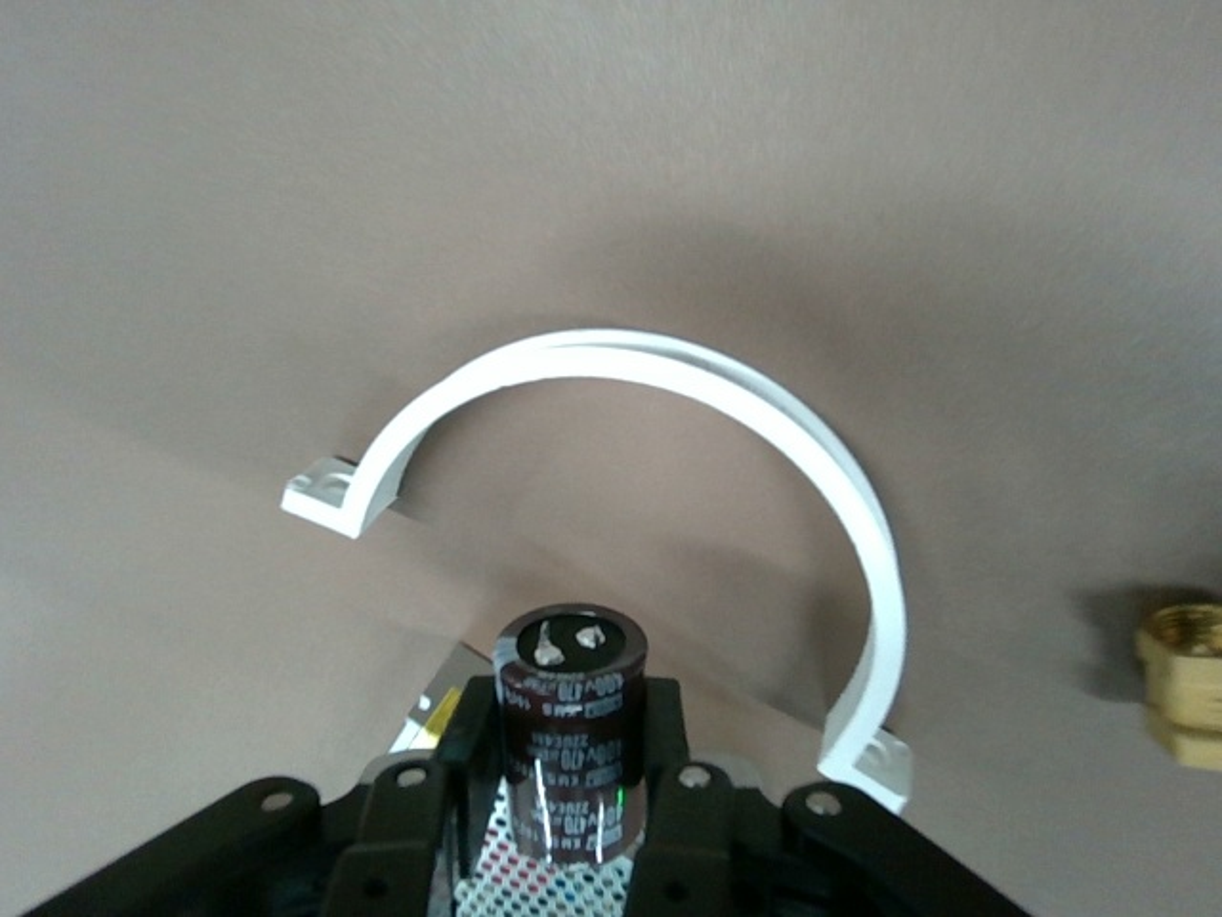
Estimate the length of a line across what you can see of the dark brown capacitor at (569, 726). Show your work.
Real span ≈ 5.2 cm
Endpoints: (569, 604), (569, 862)
Span in the image = 862 − 604 = 258 px
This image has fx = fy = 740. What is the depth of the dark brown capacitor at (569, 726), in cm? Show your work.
Distance from the camera = focal length × real span / span in the image = 740 × 5.2 / 258 = 14.9 cm
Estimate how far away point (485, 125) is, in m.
0.184
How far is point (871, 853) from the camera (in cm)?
9.8
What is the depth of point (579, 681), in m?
0.139
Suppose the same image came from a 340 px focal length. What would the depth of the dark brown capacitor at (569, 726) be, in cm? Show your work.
Distance from the camera = focal length × real span / span in the image = 340 × 5.2 / 258 = 6.9 cm
